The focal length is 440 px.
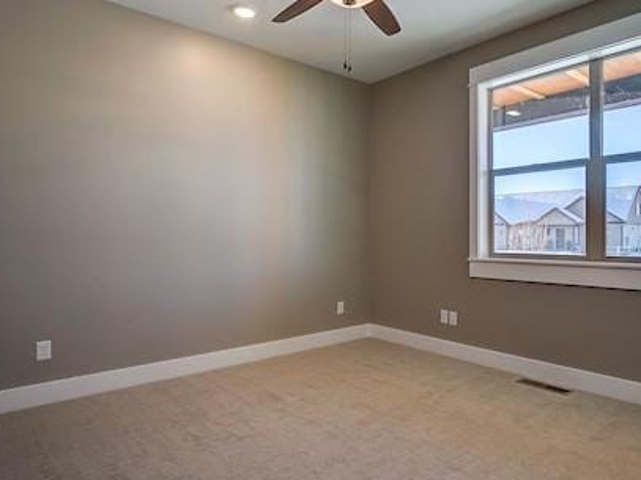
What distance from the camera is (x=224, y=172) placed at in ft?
12.6

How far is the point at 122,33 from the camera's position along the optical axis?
334 centimetres

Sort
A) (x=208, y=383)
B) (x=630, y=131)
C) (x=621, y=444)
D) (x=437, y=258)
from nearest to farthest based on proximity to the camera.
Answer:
(x=621, y=444), (x=630, y=131), (x=208, y=383), (x=437, y=258)

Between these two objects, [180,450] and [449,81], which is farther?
[449,81]

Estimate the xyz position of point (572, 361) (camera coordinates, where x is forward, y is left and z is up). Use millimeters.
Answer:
(2993, -1856, -892)

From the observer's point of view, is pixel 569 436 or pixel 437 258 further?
pixel 437 258

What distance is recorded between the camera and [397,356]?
154 inches

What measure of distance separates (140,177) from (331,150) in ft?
6.12

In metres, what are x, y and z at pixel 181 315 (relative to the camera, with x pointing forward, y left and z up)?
(3.62, 1.08, -0.60)

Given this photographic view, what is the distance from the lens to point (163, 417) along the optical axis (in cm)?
277

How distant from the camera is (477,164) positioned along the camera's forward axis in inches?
145

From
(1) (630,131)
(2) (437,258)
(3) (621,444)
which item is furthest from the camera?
(2) (437,258)

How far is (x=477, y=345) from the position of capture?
3.65 m

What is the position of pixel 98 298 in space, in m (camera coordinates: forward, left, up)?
(3.27, 1.53, -0.41)

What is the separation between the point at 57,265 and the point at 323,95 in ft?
9.01

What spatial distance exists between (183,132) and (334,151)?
5.06 feet

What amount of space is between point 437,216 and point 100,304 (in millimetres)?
2851

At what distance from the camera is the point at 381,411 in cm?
271

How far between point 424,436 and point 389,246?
246 centimetres

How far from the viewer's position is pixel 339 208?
15.0 ft

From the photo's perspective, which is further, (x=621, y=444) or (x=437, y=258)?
(x=437, y=258)

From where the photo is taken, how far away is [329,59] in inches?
163

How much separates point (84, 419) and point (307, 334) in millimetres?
2005
